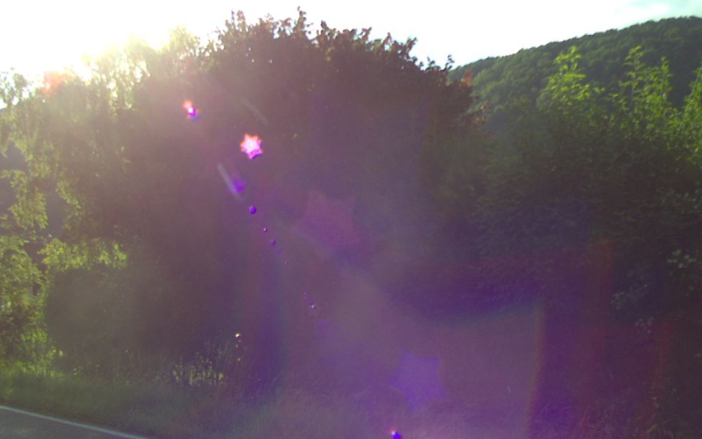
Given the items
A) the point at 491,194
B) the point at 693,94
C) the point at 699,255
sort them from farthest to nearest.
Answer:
the point at 491,194, the point at 693,94, the point at 699,255

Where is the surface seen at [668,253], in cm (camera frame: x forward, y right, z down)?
(848, 360, 39)

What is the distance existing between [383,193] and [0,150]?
44.4 feet

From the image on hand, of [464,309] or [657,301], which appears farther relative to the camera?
[464,309]

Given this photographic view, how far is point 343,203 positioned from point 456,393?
3207mm

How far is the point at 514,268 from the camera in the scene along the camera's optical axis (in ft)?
28.5

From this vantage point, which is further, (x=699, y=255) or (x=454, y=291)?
(x=454, y=291)

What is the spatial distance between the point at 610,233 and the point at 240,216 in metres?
5.06

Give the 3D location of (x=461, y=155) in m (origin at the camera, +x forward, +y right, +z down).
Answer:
(10.85, 1.62, -0.92)

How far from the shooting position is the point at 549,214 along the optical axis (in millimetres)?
8761

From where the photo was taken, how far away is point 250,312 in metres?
11.5

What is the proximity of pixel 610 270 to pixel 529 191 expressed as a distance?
4.24ft

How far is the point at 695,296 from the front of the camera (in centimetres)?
873

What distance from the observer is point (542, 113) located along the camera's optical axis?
988 cm

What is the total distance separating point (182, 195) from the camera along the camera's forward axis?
1103 centimetres

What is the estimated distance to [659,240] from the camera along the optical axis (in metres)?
8.22

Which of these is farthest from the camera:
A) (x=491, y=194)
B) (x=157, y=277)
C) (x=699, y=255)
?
(x=157, y=277)

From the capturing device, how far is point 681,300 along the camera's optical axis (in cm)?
858

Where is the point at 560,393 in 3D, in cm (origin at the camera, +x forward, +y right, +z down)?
(915, 263, 214)

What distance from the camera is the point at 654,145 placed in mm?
8477

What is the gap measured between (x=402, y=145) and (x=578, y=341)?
13.8 ft

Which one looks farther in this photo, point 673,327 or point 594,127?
point 594,127

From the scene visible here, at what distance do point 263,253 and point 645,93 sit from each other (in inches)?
224
